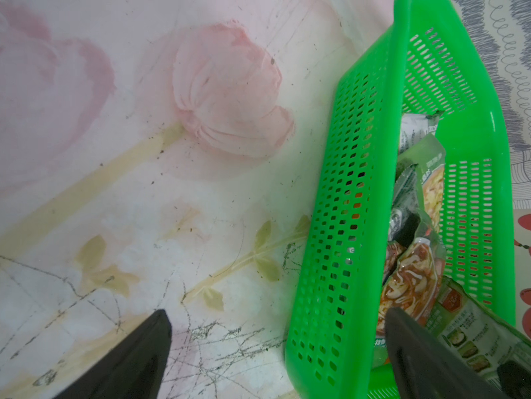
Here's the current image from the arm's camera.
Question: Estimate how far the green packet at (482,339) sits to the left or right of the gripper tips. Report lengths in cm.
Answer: right 17.9 cm

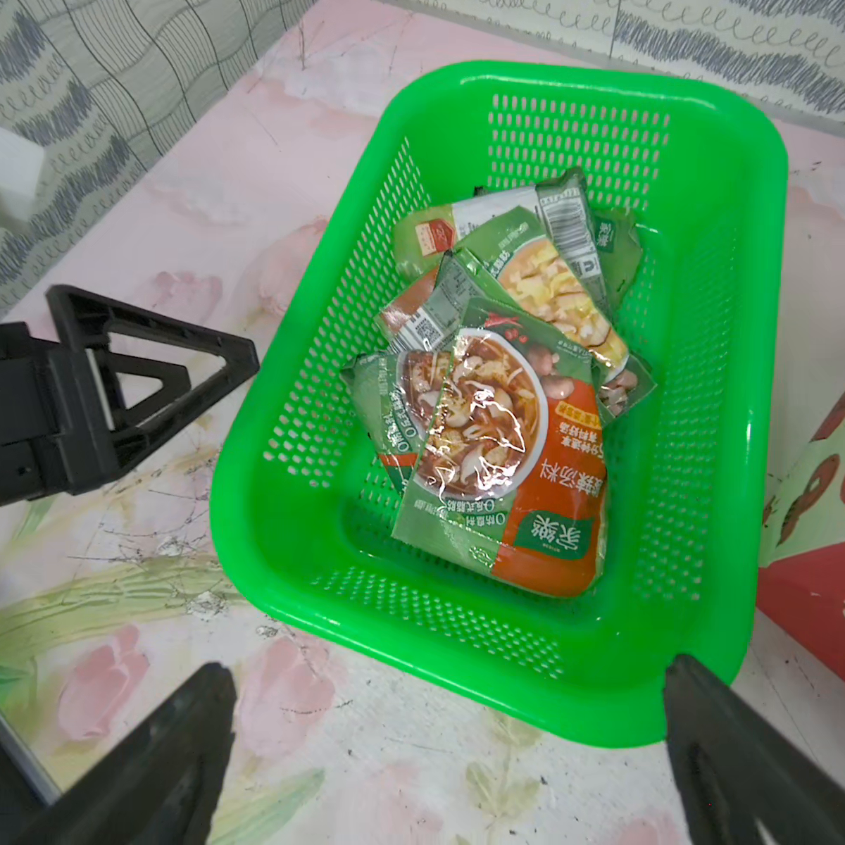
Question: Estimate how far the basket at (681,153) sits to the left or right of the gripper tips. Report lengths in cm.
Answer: right 16.8 cm

